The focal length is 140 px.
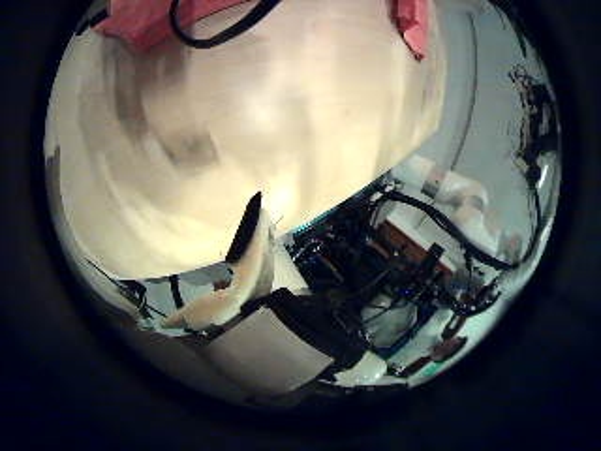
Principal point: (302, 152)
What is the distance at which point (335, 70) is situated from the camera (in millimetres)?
130

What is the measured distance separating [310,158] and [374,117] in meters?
0.118

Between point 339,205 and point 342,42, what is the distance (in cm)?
33.4

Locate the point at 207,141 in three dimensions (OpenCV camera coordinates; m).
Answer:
(-0.074, -0.008, 0.097)

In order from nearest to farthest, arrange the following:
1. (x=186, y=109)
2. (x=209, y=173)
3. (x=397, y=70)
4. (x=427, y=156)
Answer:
(x=186, y=109)
(x=209, y=173)
(x=397, y=70)
(x=427, y=156)

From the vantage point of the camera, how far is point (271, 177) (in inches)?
5.60

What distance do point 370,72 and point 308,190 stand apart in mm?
172

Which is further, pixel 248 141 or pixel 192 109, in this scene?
pixel 248 141

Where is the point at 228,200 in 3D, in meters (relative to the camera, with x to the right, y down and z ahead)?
(-0.073, 0.047, 0.126)

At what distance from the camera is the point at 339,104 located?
0.490 feet

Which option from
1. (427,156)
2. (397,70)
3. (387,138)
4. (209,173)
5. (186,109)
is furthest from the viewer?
(427,156)

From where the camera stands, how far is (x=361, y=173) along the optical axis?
235mm

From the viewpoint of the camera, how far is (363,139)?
0.199 metres

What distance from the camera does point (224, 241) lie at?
14.2cm

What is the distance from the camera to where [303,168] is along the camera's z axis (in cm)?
16.0

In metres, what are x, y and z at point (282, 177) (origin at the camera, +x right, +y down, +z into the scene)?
(-0.021, 0.027, 0.150)

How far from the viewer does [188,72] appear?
0.071 metres

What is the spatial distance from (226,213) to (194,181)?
0.050 metres

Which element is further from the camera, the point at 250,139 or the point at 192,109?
the point at 250,139

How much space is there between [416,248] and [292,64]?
1.839 metres

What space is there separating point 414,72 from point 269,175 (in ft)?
1.074

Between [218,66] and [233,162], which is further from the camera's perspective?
[233,162]

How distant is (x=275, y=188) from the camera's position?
151mm
